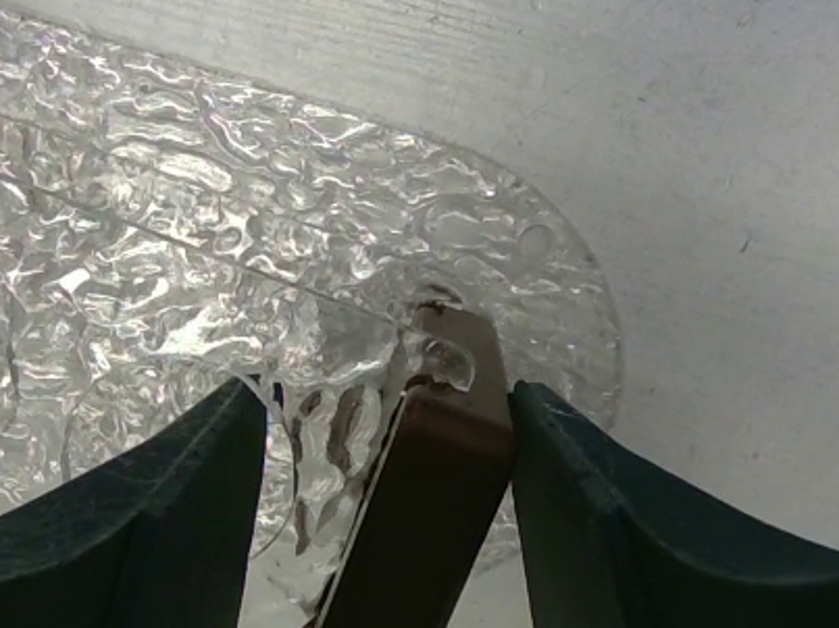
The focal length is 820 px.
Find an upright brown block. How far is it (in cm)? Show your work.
Location: (415, 570)
Endpoints: (360, 500), (482, 543)
Size in the image = √((482 − 360)² + (543 − 500)²) = 129 px
True size ≈ 2.0 cm
Distance = focal length × true size ÷ size in the image = 820 × 2.0 ÷ 129 = 12.7 cm
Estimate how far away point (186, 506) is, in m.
0.093
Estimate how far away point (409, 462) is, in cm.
12.5
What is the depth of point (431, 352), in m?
0.147
